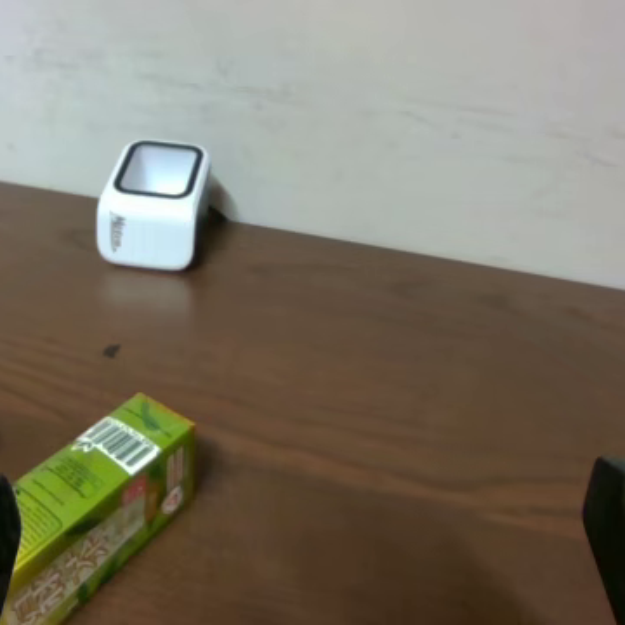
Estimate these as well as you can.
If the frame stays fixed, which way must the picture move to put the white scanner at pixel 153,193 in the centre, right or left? Right.
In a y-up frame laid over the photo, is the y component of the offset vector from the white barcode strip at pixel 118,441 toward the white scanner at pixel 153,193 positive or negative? Positive.
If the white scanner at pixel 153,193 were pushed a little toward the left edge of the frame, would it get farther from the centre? Yes.
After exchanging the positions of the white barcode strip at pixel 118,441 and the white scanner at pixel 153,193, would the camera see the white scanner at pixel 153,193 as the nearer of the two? Yes.
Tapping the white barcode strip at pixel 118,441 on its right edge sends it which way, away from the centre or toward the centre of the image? Away from the centre.
